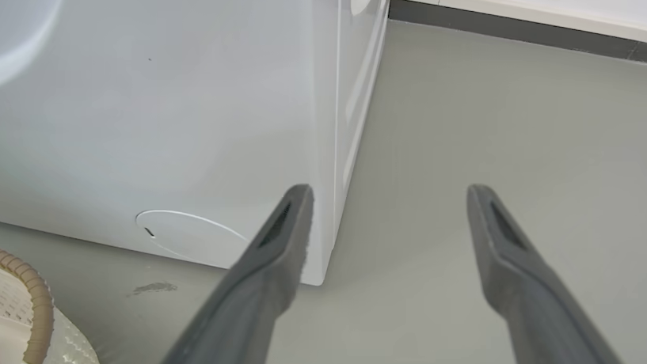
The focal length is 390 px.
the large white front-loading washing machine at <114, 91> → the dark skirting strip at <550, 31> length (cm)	74
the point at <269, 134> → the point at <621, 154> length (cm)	57
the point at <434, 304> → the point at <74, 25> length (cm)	39
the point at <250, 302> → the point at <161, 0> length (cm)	16
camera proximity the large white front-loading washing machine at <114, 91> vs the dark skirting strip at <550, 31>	large white front-loading washing machine
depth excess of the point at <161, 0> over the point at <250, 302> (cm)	11
